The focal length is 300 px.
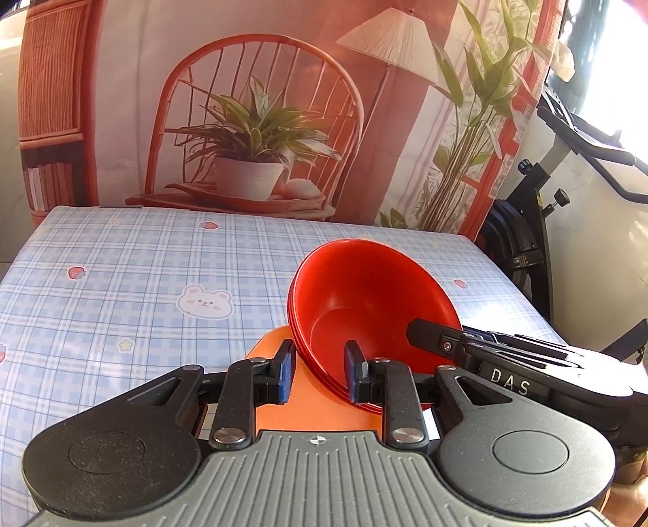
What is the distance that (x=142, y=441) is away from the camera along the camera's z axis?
51 millimetres

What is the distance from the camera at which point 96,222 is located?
375mm

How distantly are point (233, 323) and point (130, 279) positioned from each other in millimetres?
142

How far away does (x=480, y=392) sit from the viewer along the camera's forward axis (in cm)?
7.6

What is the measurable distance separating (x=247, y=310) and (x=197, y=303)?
0.057 metres

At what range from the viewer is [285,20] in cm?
36.5

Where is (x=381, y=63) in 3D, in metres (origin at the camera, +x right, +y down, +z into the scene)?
(0.116, -0.382, 0.454)

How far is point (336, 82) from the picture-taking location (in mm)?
465

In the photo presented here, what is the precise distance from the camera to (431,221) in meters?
0.754

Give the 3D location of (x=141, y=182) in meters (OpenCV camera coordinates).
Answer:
(-0.337, -0.170, 0.491)

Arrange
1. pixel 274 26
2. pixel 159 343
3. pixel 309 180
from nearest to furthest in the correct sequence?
pixel 159 343 < pixel 274 26 < pixel 309 180

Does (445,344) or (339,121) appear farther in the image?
(339,121)

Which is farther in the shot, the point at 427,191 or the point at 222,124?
the point at 427,191

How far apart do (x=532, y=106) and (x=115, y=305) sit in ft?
3.179

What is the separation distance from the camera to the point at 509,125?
1.960ft

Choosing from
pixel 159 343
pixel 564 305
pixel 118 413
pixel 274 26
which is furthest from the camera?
pixel 564 305

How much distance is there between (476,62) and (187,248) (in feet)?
2.207

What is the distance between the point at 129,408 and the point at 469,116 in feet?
2.460

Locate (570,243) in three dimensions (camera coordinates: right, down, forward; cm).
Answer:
(88.9, -9.8, 79.0)

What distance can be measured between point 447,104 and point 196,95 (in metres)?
0.501

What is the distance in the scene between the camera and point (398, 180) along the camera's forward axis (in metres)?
0.653

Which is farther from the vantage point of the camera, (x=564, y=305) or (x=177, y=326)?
(x=564, y=305)

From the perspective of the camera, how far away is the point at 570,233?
2.585 feet
